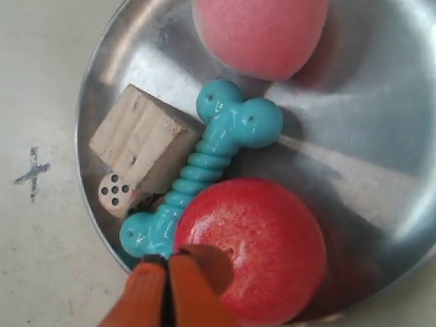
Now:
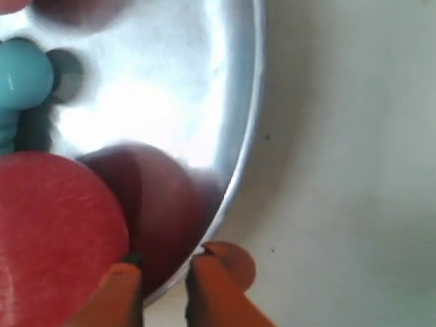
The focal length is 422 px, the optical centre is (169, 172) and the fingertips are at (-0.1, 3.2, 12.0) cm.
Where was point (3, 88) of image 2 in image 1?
[247, 129]
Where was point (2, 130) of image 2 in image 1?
[225, 158]
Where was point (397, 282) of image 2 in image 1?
out of view
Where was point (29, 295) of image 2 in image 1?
[285, 284]
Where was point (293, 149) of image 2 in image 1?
out of view
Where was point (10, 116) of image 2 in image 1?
[236, 149]
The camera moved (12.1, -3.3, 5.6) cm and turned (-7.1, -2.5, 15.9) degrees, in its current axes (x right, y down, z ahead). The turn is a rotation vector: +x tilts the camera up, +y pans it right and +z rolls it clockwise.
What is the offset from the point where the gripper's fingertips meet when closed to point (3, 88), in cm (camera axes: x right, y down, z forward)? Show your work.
Same point in image 1: (247, 129)
Lens distortion: small
Without the rotation = (247, 129) rotated by (7.1, 2.5, -15.9) degrees = (245, 52)
Parallax in x = 245 − 3 = 242 px
Pixels from centre = 245 − 169 = 76 px
Depth = (focal length × move right − pixels from centre × move ahead) ÷ parallax = (422 × 12.1 − 76 × 5.6) ÷ 242 = (5106.2 − 425.6) ÷ 242 = 4680.6 ÷ 242 = 19.3 cm
Right of the camera = (x − centre x) × depth ÷ focal length = (3 − 169) × 19.3 ÷ 422 = -7.6 cm
Down from the camera = (y − centre y) × depth ÷ focal length = (88 − 172) × 19.3 ÷ 422 = -3.8 cm
From the fingertips = (right, down, depth) − fingertips = (-7.6, -3.8, 19.3) − (-0.1, 3.2, 12.0) = (-7.5, -7.0, 7.3) cm
Between the fingers? no
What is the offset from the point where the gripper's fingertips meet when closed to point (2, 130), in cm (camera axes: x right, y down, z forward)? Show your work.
Same point in image 1: (225, 158)
Lens distortion: small
Without the rotation = (225, 158) rotated by (7.1, 2.5, -15.9) degrees = (231, 88)
Parallax in x = 231 − 2 = 229 px
Pixels from centre = 231 − 169 = 62 px
Depth = (focal length × move right − pixels from centre × move ahead) ÷ parallax = (422 × 12.1 − 62 × 5.6) ÷ 229 = (5106.2 − 347.2) ÷ 229 = 4759 ÷ 229 = 20.8 cm
Right of the camera = (x − centre x) × depth ÷ focal length = (2 − 169) × 20.8 ÷ 422 = -8.2 cm
Down from the camera = (y − centre y) × depth ÷ focal length = (130 − 172) × 20.8 ÷ 422 = -2.1 cm
From the fingertips = (right, down, depth) − fingertips = (-8.2, -2.1, 20.8) − (-0.1, 3.2, 12.0) = (-8.1, -5.3, 8.8) cm
Between the fingers? no
